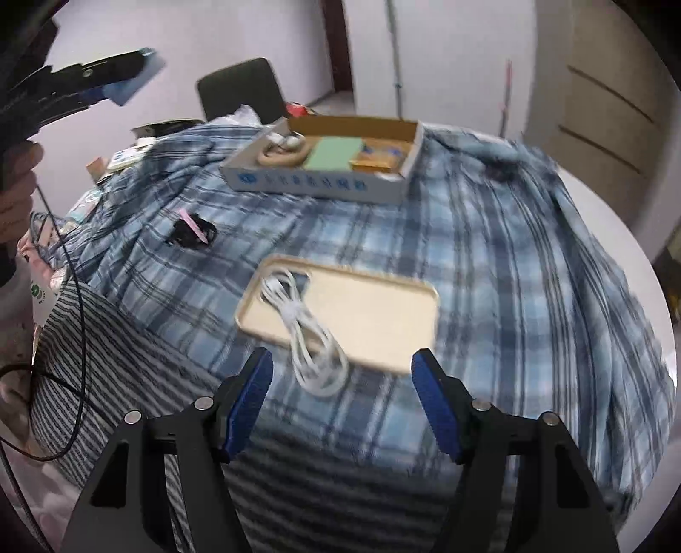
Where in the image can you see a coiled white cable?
(307, 327)

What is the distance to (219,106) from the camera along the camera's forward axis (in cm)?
86.5

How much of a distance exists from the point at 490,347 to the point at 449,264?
8.3cm

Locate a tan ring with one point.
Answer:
(280, 158)

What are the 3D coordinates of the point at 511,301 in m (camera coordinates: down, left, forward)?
(0.015, -0.142, 0.182)

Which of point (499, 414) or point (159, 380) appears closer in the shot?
point (499, 414)

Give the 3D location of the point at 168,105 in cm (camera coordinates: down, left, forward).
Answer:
(-125.8, 120.1, 121.4)

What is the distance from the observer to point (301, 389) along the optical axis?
16.2cm

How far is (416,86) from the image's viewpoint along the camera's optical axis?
3.311ft

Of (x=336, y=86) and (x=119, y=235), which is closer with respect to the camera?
(x=119, y=235)

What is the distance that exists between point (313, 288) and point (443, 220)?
0.487 ft

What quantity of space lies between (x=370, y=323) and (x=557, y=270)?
0.17 meters

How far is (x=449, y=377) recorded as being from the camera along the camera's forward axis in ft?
0.28

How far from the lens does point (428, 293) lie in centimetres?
19.3

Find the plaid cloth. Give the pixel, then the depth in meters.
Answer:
(510, 264), 0.205 meters

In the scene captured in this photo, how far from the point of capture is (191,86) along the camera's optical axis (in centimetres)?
131.2

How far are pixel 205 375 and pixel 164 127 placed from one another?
2.207ft

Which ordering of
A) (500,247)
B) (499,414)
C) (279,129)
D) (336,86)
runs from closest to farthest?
(499,414)
(500,247)
(279,129)
(336,86)

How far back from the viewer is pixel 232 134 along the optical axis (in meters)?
0.39

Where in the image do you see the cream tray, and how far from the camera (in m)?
(375,310), 0.191 m

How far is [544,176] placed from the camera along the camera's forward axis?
210mm
